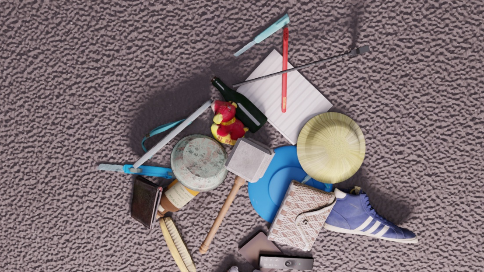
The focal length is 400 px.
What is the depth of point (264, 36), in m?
1.007
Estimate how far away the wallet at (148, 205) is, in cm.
106.5
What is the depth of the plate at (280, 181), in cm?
106.8
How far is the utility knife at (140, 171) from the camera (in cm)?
108.8
